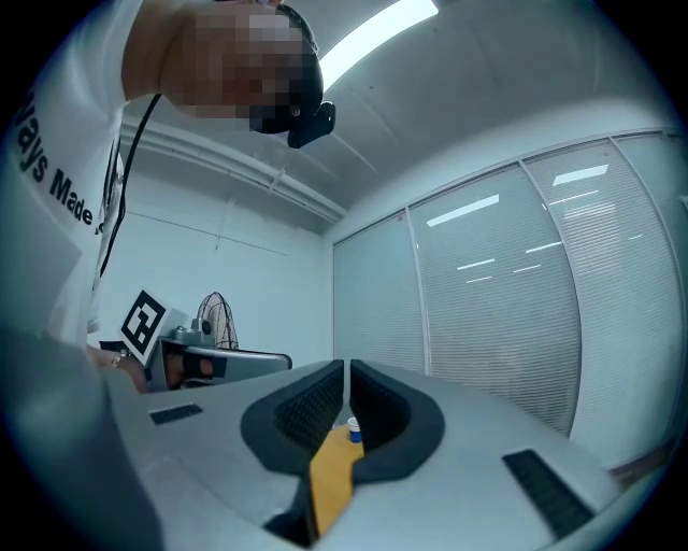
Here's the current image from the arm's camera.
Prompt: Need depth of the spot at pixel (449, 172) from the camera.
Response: Around 121.2 cm

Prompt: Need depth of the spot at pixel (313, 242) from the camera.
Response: Around 226.7 cm

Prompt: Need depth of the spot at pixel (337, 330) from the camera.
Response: Around 181.2 cm

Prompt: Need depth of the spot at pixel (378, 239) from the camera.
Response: Around 167.2 cm

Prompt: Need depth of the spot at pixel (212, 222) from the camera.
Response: Around 142.1 cm

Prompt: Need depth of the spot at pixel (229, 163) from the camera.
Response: Around 123.3 cm

